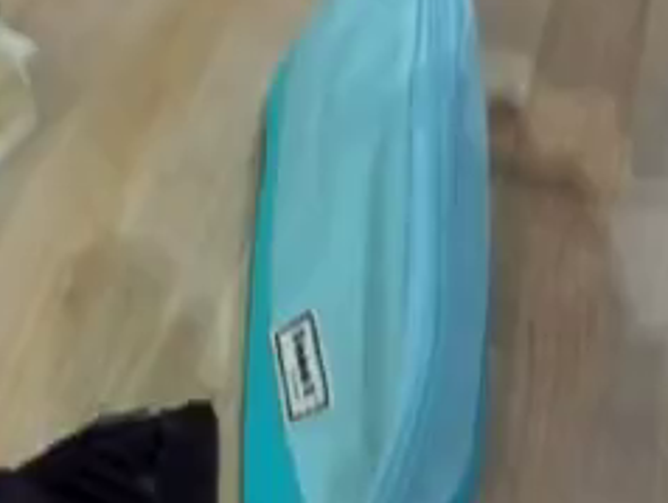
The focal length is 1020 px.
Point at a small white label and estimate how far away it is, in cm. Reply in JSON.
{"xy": [304, 383], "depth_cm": 32.1}
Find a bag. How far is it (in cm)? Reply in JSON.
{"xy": [366, 318], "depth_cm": 30.3}
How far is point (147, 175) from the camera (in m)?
0.417
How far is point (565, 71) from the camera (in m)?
0.456
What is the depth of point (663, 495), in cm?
35.8
